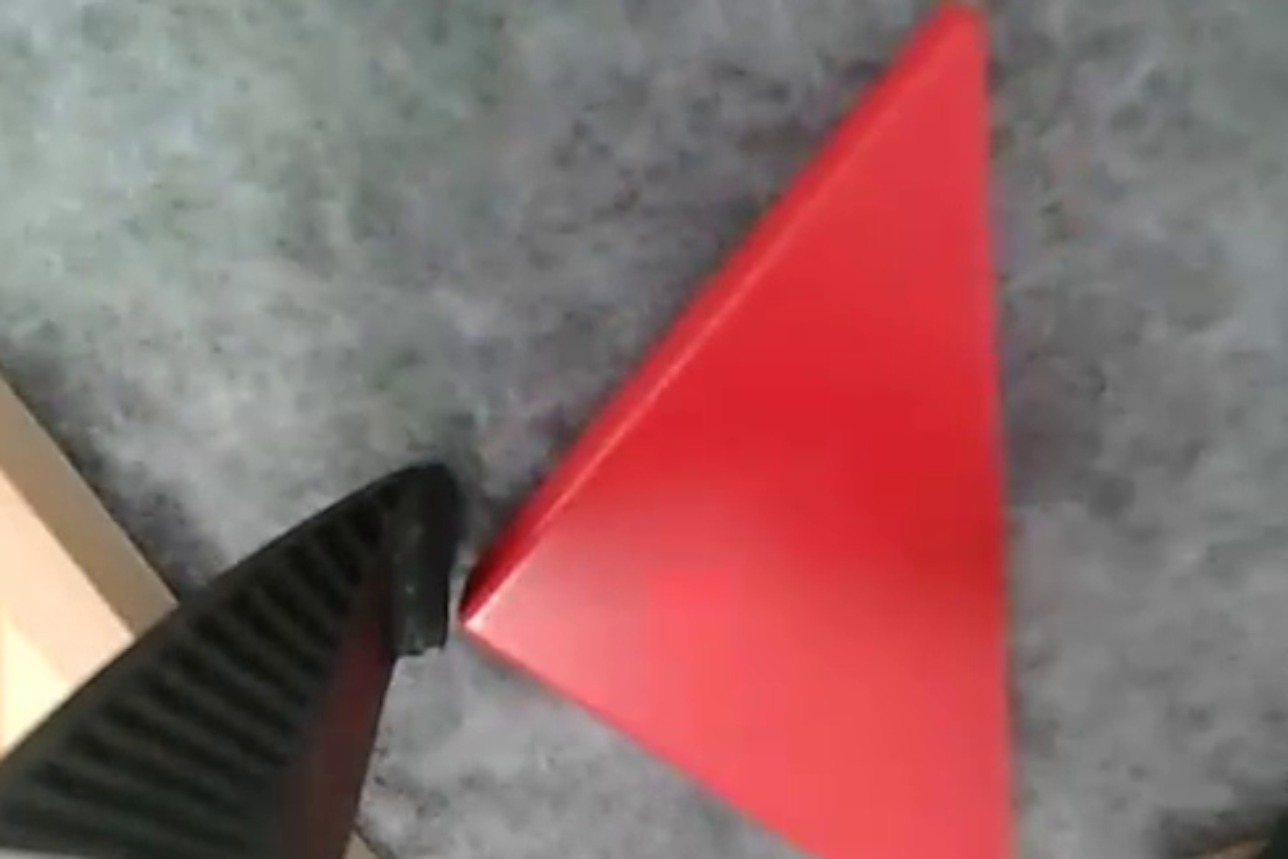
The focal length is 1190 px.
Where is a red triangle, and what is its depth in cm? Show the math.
Position in the image: (751, 573)
Opposite edges: (542, 488), (1000, 473)
Size in pixels = √((1000 − 542)² + (488 − 473)²) = 458 px
True size ≈ 3.8 cm
Distance = focal length × true size / size in pixels = 1190 × 3.8 / 458 = 9.9 cm
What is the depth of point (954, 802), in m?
0.111
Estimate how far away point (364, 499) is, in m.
0.109
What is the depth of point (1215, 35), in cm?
9.0
